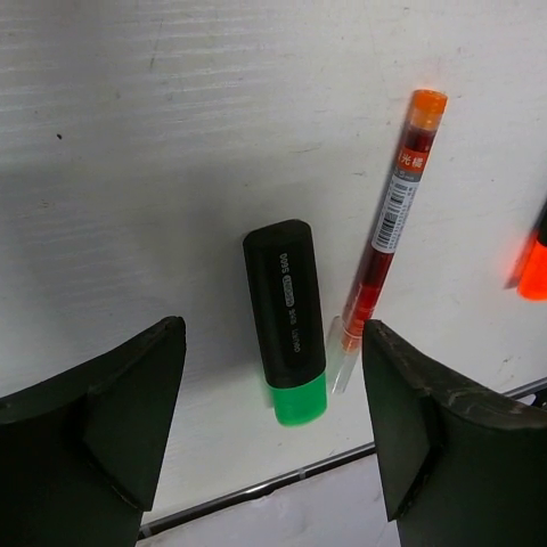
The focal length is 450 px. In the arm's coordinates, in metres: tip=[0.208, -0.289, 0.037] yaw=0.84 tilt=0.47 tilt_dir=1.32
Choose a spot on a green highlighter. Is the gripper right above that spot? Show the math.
Green highlighter: pixel (279, 250)
Spot straight below the gripper: (255, 300)
Error right in the image: about 0.009 m
Error up in the image: about 0.020 m
Image right, in the arm's axes = (cos(yaw), sin(yaw)) = (cos(0.84), sin(0.84)) = (0.667, 0.745)
Image up, in the arm's axes = (-sin(yaw), cos(yaw)) = (-0.745, 0.667)
Move = error right * image right + error up * image up = 0.009 * (0.667, 0.745) + 0.020 * (-0.745, 0.667) = (-0.009, 0.020) m
New position = tip + move = (0.208, -0.289) + (-0.009, 0.020) = (0.199, -0.269) m
Length of the move = sqrt((-0.009)^2 + 0.020^2) = 0.022 m
Lined up (within 0.02 m)? 0.022 >= 0.02, so no
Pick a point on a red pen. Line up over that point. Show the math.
Red pen: pixel (429, 103)
Spot straight below the gripper: (255, 300)
Error right in the image: about 0.061 m
Error up in the image: about 0.062 m
Image right, in the arm's axes = (cos(yaw), sin(yaw)) = (cos(0.84), sin(0.84)) = (0.667, 0.745)
Image up, in the arm's axes = (-sin(yaw), cos(yaw)) = (-0.745, 0.667)
Move = error right * image right + error up * image up = 0.061 * (0.667, 0.745) + 0.062 * (-0.745, 0.667) = (-0.006, 0.087) m
New position = tip + move = (0.208, -0.289) + (-0.006, 0.087) = (0.202, -0.202) m
Length of the move = sqrt((-0.006)^2 + 0.087^2) = 0.087 m
Lined up to begin with (within 0.02 m)? 0.087 >= 0.02, so no
